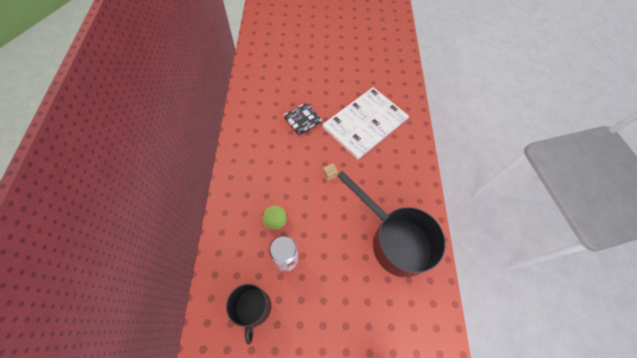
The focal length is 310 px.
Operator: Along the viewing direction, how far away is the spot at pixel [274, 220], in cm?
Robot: 82.2
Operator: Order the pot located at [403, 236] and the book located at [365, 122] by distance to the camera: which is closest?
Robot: pot
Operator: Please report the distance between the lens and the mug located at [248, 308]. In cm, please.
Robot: 77.6
